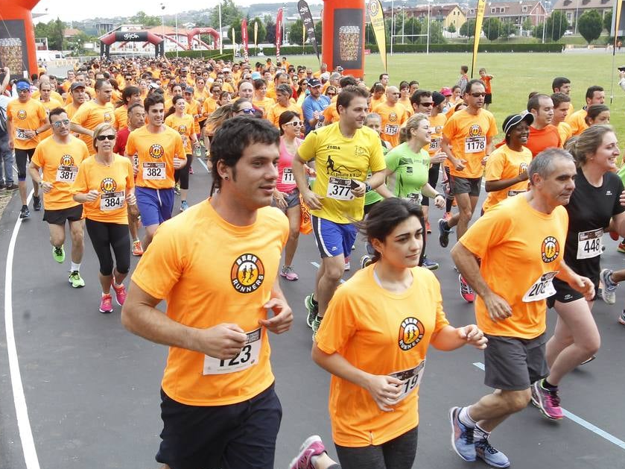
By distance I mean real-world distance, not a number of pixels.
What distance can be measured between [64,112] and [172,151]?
158 centimetres

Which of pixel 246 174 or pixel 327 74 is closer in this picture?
pixel 246 174

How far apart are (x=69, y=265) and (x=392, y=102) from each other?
660cm

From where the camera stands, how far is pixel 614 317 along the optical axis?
24.6 feet

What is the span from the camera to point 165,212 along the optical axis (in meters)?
8.45

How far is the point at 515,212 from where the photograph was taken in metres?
4.29

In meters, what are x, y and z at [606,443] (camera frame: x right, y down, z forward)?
(2.07, 1.47, 4.91)

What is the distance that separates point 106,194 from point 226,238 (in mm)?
4552

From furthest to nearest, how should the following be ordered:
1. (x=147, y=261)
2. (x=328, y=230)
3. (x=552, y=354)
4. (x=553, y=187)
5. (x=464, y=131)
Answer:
(x=464, y=131) → (x=328, y=230) → (x=552, y=354) → (x=553, y=187) → (x=147, y=261)

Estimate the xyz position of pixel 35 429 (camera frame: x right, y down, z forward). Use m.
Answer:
(-2.03, 1.43, 5.05)

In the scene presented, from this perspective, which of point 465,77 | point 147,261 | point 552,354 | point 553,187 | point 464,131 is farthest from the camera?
point 465,77

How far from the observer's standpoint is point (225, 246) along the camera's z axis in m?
2.97

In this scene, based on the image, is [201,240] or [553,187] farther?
[553,187]

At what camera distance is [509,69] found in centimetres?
5099

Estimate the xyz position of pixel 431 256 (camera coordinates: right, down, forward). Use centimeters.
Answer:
(165, 31, 970)

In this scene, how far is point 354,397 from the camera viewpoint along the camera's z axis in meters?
3.31

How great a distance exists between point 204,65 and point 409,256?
96.7ft

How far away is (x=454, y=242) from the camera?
35.0 ft

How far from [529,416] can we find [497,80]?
1501 inches

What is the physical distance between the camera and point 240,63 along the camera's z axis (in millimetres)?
41500

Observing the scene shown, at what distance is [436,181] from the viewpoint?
42.3 feet

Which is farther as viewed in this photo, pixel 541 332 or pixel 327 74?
pixel 327 74

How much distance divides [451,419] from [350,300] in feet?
6.80
